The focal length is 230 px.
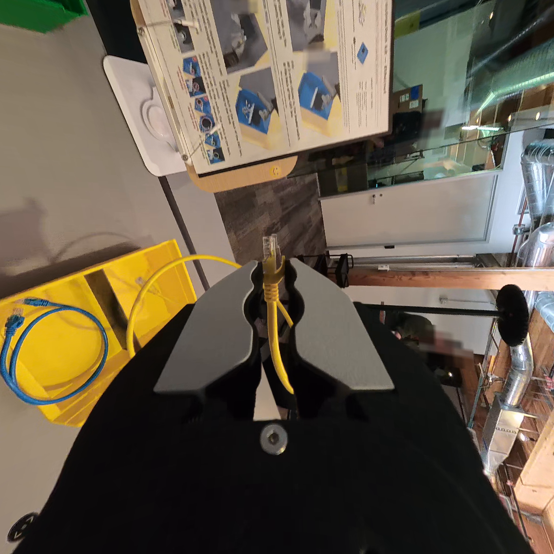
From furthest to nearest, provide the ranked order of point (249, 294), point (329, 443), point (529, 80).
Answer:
point (529, 80) → point (249, 294) → point (329, 443)

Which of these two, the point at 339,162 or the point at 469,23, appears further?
the point at 469,23

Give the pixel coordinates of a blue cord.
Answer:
[45, 347]

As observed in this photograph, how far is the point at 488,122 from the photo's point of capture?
3227 millimetres

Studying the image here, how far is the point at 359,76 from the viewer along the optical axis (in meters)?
0.434

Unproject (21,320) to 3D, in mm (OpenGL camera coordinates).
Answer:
(-360, -61, -327)

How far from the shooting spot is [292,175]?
278.9cm

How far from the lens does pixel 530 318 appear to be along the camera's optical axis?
3428 millimetres

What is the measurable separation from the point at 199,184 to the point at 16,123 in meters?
0.279

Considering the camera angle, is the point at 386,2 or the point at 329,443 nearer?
the point at 329,443

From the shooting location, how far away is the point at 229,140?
0.464 metres

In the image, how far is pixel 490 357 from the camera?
4828 mm

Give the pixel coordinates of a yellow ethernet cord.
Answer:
(271,280)

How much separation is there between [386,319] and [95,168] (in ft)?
15.157

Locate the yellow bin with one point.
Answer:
(168, 270)

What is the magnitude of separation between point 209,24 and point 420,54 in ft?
17.452

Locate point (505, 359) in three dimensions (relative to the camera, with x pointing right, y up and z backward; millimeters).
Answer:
(4434, -1613, -4518)

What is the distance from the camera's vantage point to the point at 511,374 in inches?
130.06

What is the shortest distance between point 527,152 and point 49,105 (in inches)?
146.15

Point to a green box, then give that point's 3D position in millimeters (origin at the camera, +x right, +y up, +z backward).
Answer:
(35,12), at (-339, 372, -326)

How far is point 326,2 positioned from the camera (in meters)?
0.377
